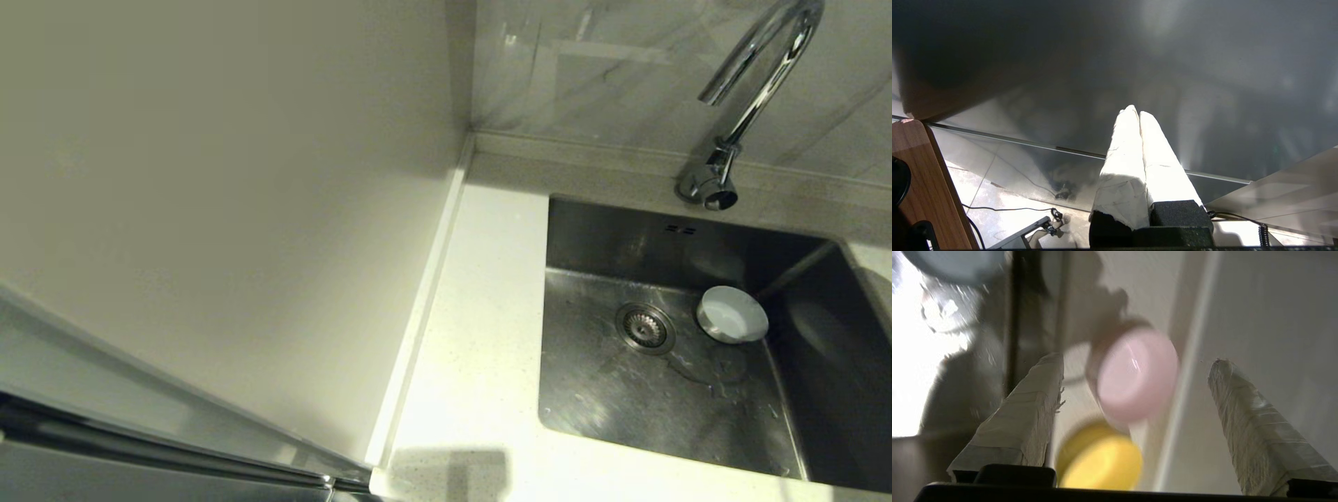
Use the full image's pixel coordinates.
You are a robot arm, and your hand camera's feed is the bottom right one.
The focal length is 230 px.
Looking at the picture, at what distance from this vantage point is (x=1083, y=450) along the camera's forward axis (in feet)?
0.94

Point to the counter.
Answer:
[1119, 292]

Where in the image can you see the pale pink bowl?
(1136, 376)

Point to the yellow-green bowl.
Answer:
[1100,460]
